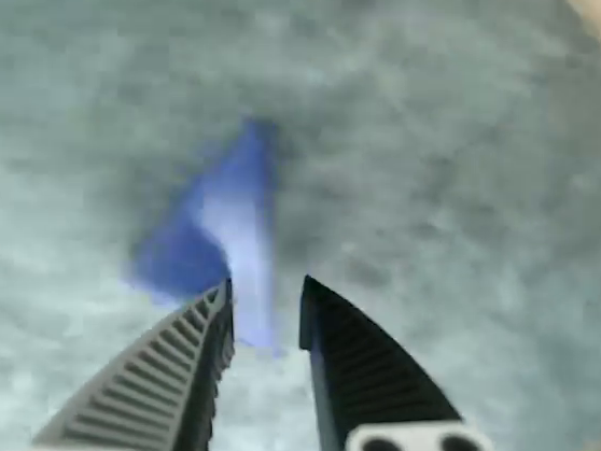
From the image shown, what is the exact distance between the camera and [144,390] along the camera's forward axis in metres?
0.09

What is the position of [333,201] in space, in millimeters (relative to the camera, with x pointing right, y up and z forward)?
(8, 6, 118)

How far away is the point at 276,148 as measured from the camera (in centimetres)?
10.8

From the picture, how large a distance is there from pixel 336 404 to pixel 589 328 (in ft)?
0.39

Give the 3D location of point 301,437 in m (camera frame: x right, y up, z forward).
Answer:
(0.000, -0.070, 0.162)

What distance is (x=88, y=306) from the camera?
0.12 meters

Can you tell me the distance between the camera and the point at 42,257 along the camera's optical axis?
111 millimetres

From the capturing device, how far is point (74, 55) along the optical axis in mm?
92

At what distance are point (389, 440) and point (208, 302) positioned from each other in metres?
0.05

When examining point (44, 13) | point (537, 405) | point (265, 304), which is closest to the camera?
point (44, 13)

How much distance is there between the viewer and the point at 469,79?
10.7 centimetres

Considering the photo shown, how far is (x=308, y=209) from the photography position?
4.61 inches

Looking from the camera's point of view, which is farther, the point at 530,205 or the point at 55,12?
the point at 530,205

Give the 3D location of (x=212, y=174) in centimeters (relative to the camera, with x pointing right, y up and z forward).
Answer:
(-2.0, 1.1, 10.8)

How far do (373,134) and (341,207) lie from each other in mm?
19

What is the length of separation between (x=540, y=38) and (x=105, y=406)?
4.38 inches

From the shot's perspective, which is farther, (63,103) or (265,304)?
(265,304)

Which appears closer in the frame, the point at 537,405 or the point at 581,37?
the point at 581,37

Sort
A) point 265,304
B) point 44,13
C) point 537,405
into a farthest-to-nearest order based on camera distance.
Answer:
1. point 537,405
2. point 265,304
3. point 44,13

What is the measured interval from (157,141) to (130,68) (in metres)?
0.01

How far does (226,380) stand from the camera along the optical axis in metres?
0.14

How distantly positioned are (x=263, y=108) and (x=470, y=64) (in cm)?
4.5

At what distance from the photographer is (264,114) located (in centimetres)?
10.4
